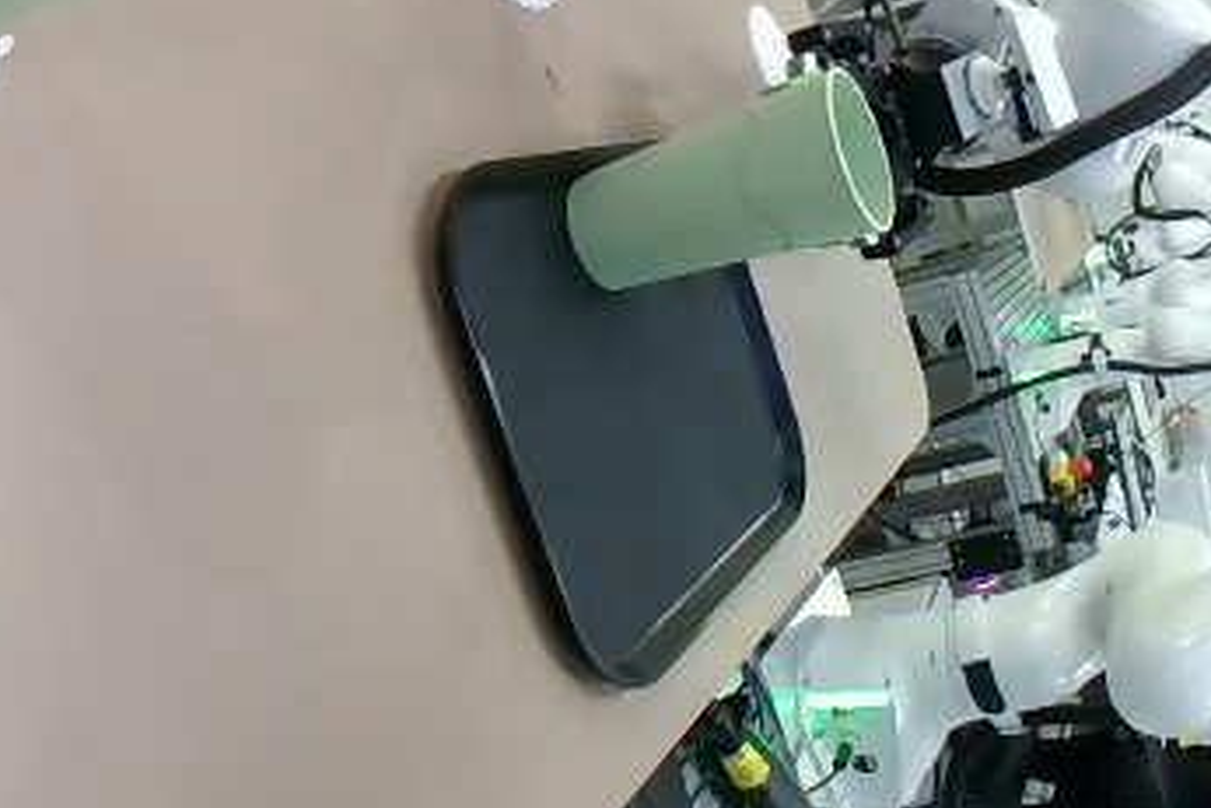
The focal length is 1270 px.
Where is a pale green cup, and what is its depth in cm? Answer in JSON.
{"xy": [789, 173], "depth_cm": 59.7}
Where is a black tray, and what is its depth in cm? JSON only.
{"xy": [642, 428], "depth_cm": 68.6}
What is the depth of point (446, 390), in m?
0.538
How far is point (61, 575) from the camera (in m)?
0.335
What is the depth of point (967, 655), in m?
1.099
